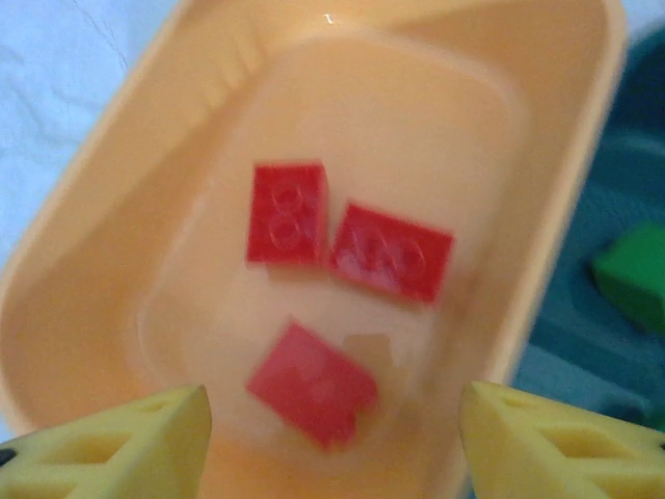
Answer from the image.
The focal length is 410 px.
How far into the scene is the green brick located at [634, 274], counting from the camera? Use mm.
165 mm
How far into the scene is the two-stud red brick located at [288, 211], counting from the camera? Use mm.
175 mm
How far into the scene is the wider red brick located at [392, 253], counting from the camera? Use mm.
168 mm
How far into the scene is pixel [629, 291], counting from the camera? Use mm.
168 mm
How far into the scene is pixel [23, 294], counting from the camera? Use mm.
143 mm
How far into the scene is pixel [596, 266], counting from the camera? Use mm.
177 mm
